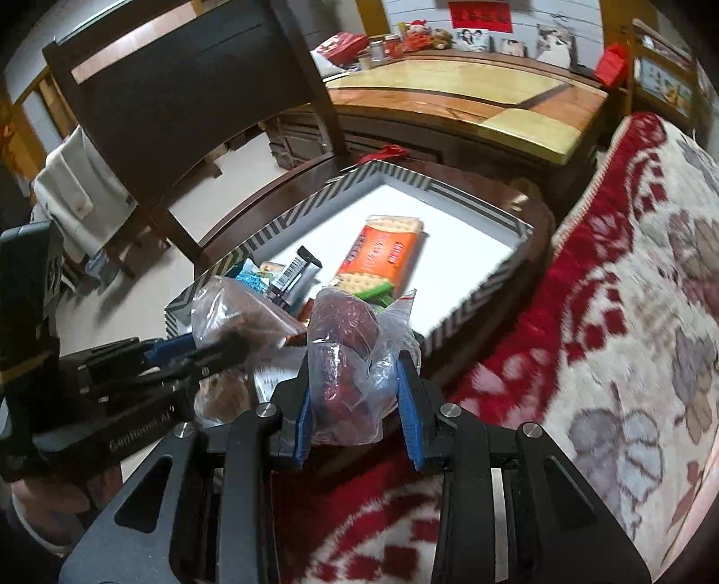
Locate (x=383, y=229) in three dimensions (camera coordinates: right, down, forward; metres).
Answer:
(0.026, -0.064, 0.266)

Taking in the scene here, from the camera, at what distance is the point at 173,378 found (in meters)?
0.111

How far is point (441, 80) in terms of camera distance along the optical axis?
0.622 m

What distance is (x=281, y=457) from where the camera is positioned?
65mm

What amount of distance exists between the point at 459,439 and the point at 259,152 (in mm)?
2180

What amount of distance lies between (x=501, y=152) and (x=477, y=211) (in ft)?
0.896

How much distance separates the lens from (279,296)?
21.7 centimetres

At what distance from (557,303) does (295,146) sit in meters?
1.250

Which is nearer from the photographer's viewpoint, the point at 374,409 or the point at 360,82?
the point at 374,409

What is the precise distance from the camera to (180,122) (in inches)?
10.92

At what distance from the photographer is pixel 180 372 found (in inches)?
4.61

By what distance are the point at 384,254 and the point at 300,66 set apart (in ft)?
1.168

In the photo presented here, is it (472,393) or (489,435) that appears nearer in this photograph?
(489,435)

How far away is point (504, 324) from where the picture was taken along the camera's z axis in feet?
0.705

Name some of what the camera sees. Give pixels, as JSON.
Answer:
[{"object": "red-and-cream floral blanket", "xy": [629, 270]}]

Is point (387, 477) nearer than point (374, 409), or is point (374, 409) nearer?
point (374, 409)

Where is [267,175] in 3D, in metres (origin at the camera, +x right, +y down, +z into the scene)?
(-0.523, -0.700, 1.477)

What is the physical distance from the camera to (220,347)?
0.151m
